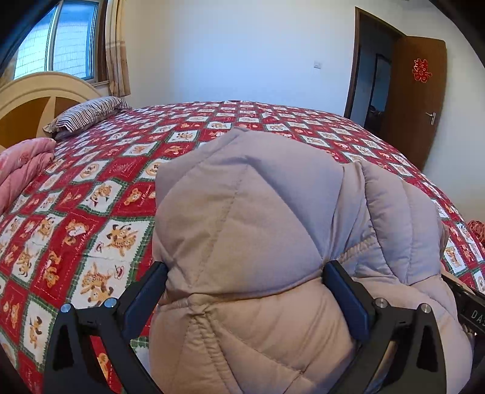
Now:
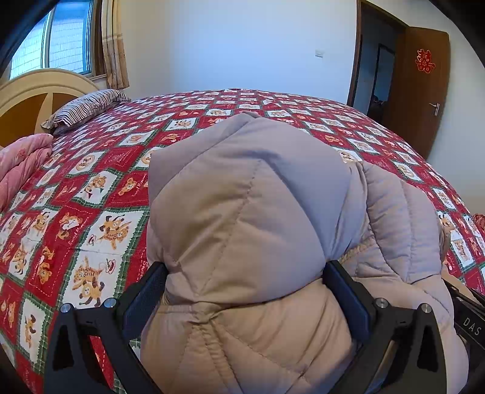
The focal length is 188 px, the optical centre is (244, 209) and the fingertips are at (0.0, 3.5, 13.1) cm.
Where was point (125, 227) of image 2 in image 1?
[133, 236]
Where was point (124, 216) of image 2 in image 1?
[131, 225]
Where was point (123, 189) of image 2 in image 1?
[129, 199]
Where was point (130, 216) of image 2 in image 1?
[136, 226]
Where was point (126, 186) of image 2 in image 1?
[132, 196]
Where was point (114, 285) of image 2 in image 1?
[123, 289]
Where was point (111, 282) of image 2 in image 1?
[119, 287]
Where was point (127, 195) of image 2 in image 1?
[132, 205]
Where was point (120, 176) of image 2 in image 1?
[125, 186]
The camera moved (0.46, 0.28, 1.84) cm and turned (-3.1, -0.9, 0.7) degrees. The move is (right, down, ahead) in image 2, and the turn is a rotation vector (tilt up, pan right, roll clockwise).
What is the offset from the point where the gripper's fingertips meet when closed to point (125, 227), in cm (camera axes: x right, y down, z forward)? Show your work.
Match in image 1: (133, 236)
Lens distortion: too large to triangulate
Depth by eye ≈ 19.4 cm
Right of the camera ≈ -14.4 cm
Down from the camera ≈ 2.2 cm
From the fingertips = (right, down, depth) − fingertips = (-14.4, 2.2, 19.4) − (0.0, 3.5, 13.1) = (-14.4, -1.3, 6.3) cm
Between the fingers? no
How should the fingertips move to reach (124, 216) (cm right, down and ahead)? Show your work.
Match in image 1: (131, 225)
Lens distortion: too large to triangulate
Depth by eye ≈ 20.7 cm
Right of the camera ≈ -15.5 cm
Down from the camera ≈ 0.9 cm
From the fingertips = (right, down, depth) − fingertips = (-15.5, 0.9, 20.7) − (0.0, 3.5, 13.1) = (-15.5, -2.6, 7.6) cm
Between the fingers? no
